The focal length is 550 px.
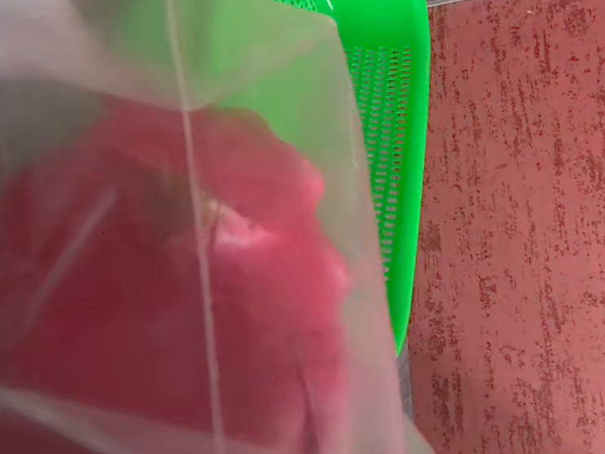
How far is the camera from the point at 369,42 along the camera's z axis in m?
0.527

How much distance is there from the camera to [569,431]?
2.279 feet

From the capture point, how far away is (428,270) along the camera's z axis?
77.9 centimetres

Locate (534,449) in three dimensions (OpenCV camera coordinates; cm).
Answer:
(31.8, 28.1, 71.5)

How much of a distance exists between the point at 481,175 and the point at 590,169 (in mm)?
148

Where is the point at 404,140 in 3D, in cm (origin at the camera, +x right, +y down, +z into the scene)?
(9.1, -7.0, 46.1)

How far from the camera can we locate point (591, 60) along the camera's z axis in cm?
67.5

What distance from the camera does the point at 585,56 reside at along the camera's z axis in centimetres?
67.8

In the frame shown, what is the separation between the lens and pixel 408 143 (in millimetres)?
459

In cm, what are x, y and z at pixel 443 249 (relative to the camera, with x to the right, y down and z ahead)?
(20.8, 3.0, 76.8)

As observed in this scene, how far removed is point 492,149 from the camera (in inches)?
28.96

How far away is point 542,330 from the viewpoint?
27.90 inches

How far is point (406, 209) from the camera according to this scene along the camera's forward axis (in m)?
0.427
